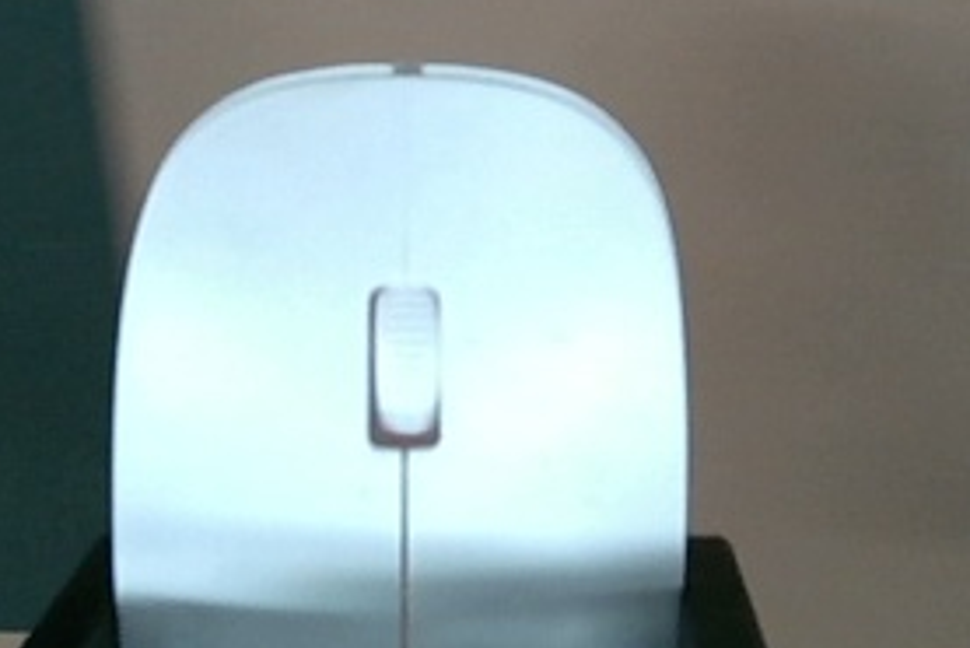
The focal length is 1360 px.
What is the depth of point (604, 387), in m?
0.13
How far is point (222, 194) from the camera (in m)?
0.13
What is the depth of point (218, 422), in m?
0.13
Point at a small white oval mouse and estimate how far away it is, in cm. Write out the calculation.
Position in the image: (400, 415)
Edge pixels: (113, 513), (684, 513)
Apparent size = 684 - 113 = 571 px
Real size ≈ 5.6 cm
Distance from the camera = focal length * real size / apparent size = 1360 * 5.6 / 571 = 13.3 cm
